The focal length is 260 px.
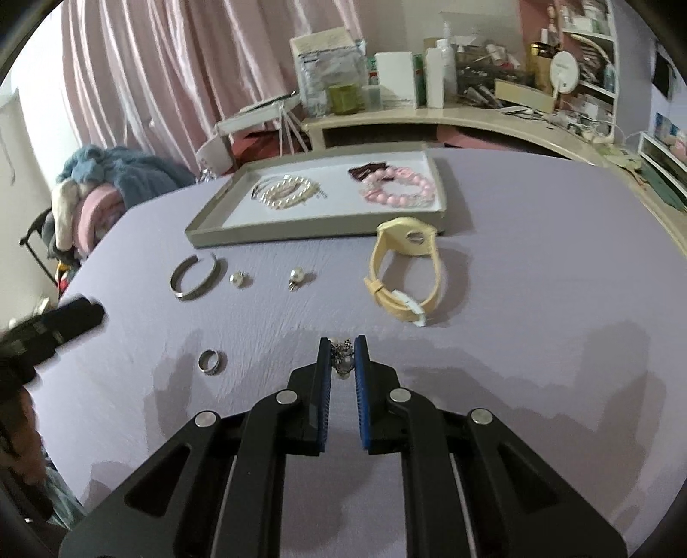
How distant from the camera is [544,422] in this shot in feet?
0.360

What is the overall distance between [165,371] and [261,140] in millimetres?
814

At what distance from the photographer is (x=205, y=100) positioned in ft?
2.609

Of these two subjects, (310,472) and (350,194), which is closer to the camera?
(310,472)

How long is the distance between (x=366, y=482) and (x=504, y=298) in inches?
6.33

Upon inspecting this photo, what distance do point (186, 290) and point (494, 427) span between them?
0.286 meters

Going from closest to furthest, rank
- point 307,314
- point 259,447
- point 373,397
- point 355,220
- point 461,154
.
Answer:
1. point 259,447
2. point 373,397
3. point 307,314
4. point 355,220
5. point 461,154

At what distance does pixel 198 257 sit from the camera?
11.28 inches

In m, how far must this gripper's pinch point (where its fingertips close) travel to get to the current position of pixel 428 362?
0.063

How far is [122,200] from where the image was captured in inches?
29.03

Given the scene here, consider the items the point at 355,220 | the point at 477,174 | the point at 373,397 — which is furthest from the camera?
the point at 477,174

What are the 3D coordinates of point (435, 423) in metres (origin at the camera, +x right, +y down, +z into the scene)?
(0.025, 0.039, 0.061)

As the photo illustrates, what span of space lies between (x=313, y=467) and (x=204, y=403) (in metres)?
0.094

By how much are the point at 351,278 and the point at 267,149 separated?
70.6 centimetres

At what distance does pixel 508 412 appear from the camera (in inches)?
4.82

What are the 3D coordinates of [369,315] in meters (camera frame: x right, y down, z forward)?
(0.019, 0.026, 0.190)

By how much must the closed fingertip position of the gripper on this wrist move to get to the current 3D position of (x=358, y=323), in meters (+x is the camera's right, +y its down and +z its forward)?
(0.010, -0.005, 0.059)

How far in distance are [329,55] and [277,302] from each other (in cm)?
77.0

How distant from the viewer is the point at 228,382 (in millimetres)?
171

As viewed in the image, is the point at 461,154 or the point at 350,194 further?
the point at 461,154

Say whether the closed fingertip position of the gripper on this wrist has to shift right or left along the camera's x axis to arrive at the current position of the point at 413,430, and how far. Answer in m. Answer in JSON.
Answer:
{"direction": "right", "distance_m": 0.017}

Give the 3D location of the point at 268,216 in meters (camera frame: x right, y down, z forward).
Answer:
(-0.093, -0.079, 0.312)

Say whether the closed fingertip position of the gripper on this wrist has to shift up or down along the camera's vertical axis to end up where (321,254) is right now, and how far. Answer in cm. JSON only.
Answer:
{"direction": "up", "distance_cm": 6.0}

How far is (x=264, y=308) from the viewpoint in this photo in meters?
0.213

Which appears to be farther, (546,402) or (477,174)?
(477,174)

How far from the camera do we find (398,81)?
59.8cm

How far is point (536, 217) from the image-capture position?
230 millimetres
